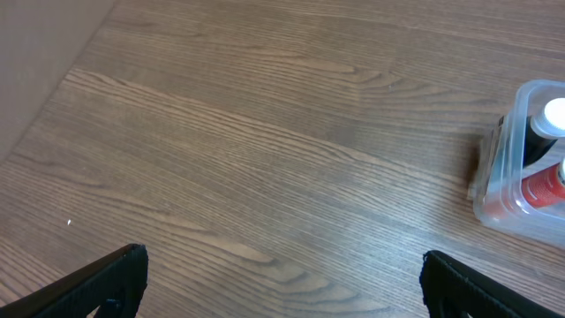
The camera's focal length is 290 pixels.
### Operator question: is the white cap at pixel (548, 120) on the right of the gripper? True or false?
True

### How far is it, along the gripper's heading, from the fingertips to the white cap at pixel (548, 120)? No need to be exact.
153 millimetres

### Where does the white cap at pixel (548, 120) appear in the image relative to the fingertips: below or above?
Above

